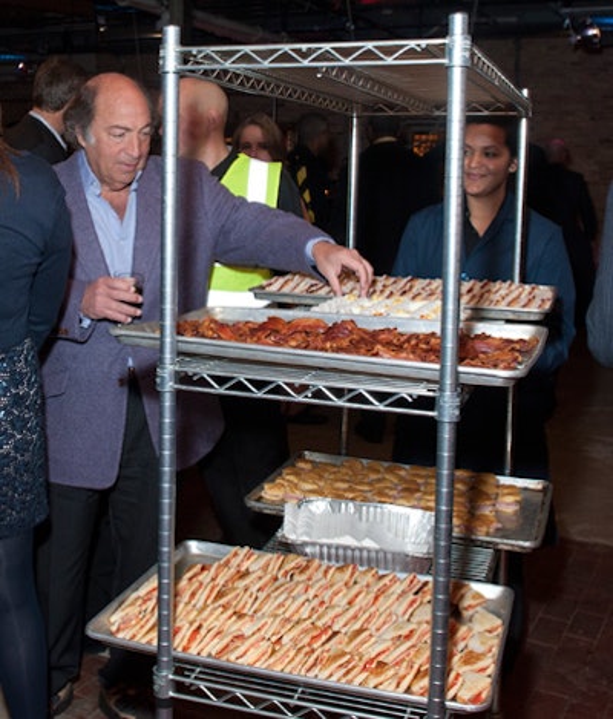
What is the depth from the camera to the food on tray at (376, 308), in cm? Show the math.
Edge pixels: (312, 307), (440, 315)
Actual span across the view ≈ 34.9 cm
Apparent span = sqrt((440 - 312)^2 + (315 - 307)^2) = 128 px
Focal length ≈ 1000 px
Distance from the camera = focal length * actual span / apparent span = 1000 * 34.9 / 128 = 272.7 cm
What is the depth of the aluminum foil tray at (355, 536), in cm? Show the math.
Edge pixels: (282, 523), (433, 545)
Actual span across the view ≈ 34.6 cm
Apparent span = sqrt((433 - 282)^2 + (545 - 523)^2) = 153 px
Distance from the camera = focal length * actual span / apparent span = 1000 * 34.6 / 153 = 226.1 cm
